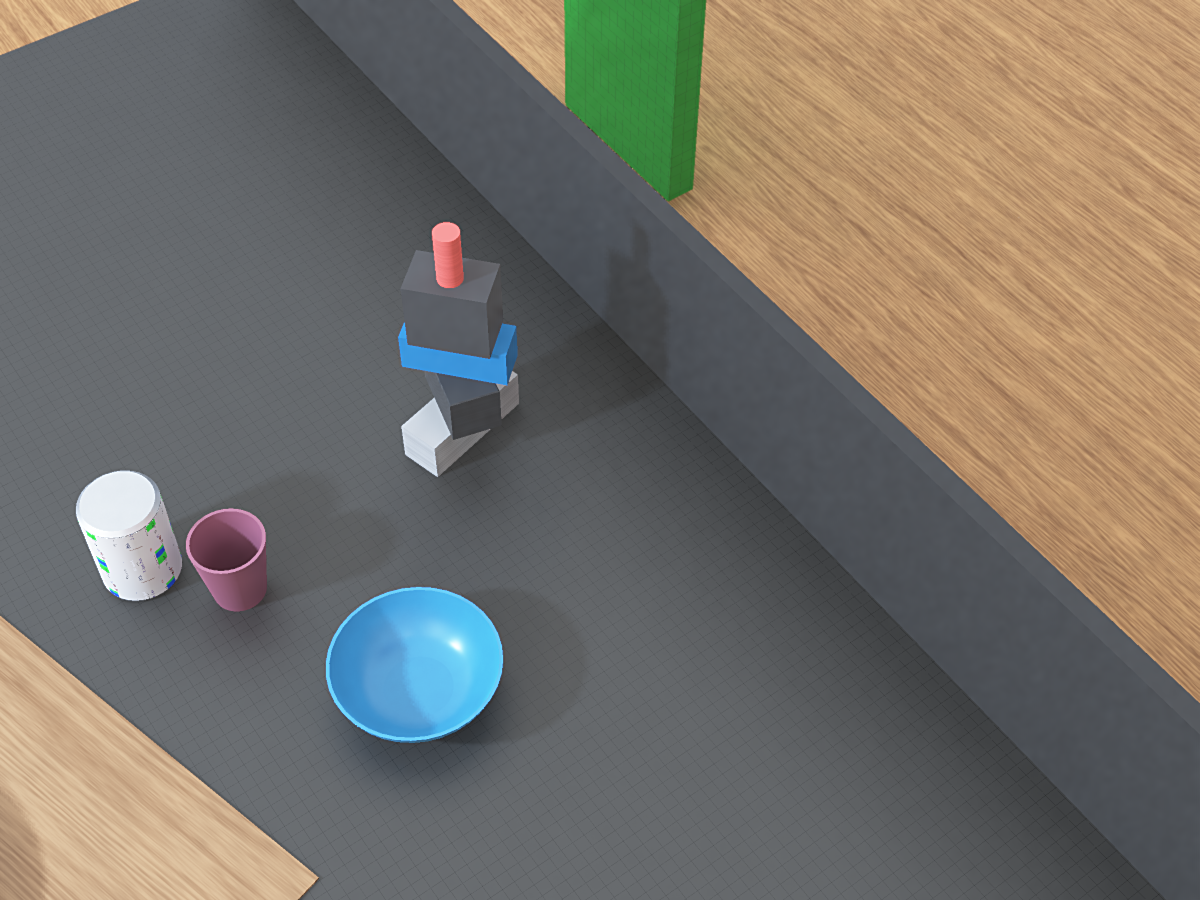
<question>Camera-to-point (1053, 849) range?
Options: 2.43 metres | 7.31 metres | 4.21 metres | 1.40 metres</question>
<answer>1.40 metres</answer>
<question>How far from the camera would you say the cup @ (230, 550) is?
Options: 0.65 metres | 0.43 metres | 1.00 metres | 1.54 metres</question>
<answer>1.54 metres</answer>
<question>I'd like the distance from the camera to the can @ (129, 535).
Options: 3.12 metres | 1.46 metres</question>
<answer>1.46 metres</answer>
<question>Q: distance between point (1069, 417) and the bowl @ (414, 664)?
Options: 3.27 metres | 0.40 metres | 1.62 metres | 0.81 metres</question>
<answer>1.62 metres</answer>
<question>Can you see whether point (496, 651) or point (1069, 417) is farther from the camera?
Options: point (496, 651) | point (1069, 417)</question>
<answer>point (1069, 417)</answer>
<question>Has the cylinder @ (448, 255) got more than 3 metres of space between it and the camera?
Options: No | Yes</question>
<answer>No</answer>
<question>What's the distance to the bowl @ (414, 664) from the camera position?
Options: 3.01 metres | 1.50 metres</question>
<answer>1.50 metres</answer>
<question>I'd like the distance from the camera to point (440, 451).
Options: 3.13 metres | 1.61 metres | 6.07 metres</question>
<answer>1.61 metres</answer>
